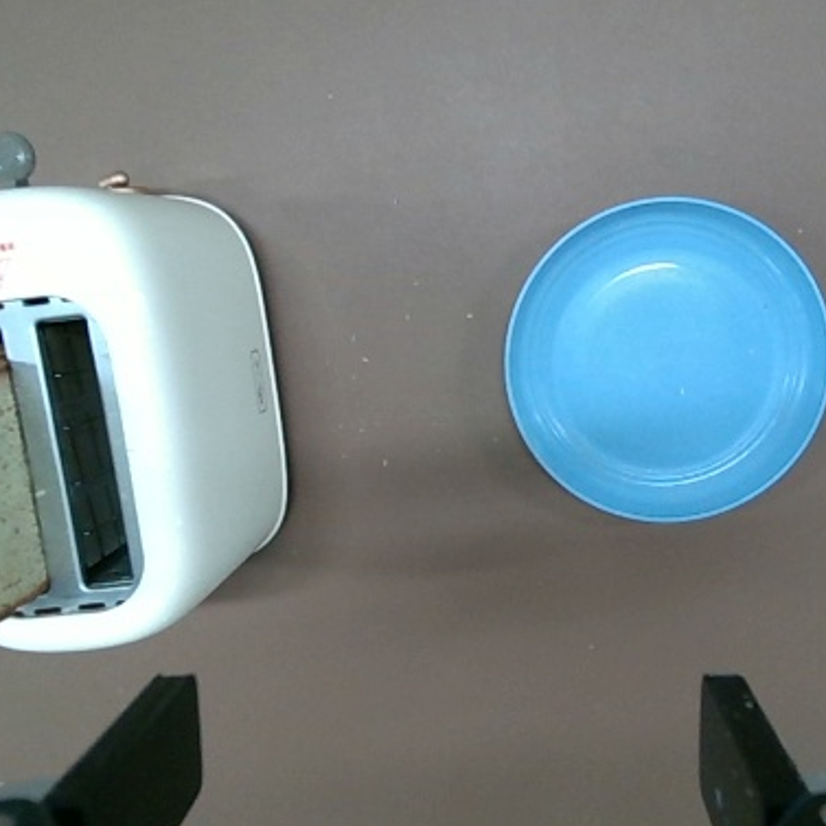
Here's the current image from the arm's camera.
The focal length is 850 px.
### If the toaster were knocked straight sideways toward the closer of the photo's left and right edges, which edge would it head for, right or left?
Left

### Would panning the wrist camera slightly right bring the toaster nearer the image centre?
No

